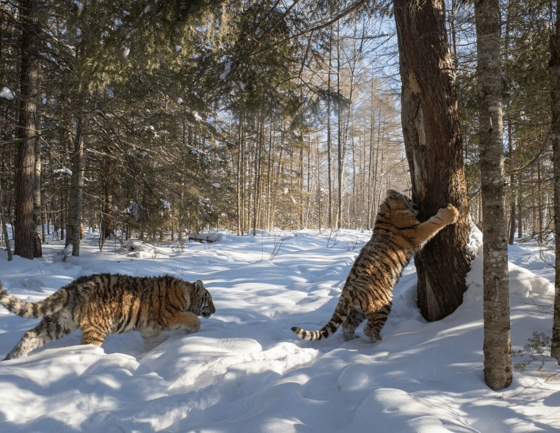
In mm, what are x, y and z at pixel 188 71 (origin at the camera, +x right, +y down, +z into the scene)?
(-1683, -2657, 6496)

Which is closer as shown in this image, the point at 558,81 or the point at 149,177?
the point at 558,81

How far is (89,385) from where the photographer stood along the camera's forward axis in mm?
3246

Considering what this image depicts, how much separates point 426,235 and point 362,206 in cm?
4126

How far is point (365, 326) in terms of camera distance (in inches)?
182

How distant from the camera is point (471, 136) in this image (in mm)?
6848

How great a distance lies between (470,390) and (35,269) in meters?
9.87

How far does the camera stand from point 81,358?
12.3 feet

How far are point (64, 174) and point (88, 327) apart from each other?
1086 centimetres

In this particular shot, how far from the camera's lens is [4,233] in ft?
33.9

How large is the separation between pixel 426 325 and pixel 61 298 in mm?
4475

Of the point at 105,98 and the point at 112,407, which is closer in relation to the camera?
the point at 112,407

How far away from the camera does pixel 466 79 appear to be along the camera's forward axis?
18.7ft

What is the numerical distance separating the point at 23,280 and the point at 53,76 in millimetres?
6433

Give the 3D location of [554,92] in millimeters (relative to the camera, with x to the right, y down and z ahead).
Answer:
(2570, -1166, 3314)

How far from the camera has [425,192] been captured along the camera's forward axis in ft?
15.4

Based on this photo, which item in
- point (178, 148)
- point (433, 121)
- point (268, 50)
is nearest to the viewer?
point (433, 121)

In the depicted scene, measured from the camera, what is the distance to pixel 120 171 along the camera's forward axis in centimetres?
1255

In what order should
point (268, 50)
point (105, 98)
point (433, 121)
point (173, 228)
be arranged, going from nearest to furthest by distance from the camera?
point (433, 121), point (268, 50), point (105, 98), point (173, 228)

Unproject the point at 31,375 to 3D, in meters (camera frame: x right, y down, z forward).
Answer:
(-2.34, 1.50, 3.32)

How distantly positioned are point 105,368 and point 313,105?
5.50 meters

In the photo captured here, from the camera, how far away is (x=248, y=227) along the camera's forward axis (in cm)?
2984

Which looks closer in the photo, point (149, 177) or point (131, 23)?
point (131, 23)
